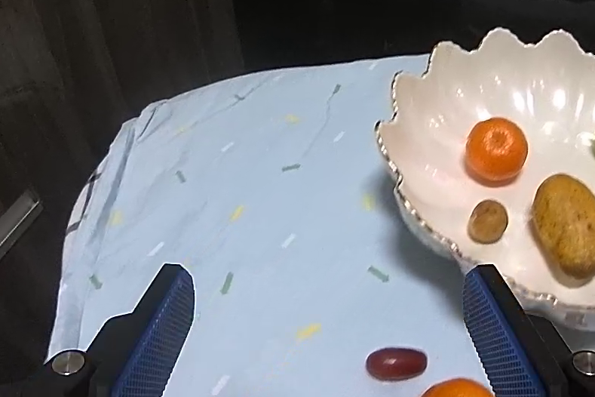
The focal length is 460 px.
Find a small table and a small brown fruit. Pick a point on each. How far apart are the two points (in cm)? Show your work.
Small table: at (213, 212), depth: about 33.5 cm
Small brown fruit: at (487, 220), depth: about 28.4 cm
Difference across the image: about 18.8 cm
Depth difference = 33.5 - 28.4 = 5.1 cm
Straight-line distance = sqrt(difference across the image^2 + depth difference^2) = sqrt(18.8^2 + 5.1^2) = 19.5 cm
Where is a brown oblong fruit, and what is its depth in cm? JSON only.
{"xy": [571, 226], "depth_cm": 25.8}
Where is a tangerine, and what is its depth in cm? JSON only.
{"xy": [495, 150], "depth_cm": 31.6}
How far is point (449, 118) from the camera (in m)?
0.361
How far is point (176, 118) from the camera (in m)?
0.424
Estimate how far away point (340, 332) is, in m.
0.260
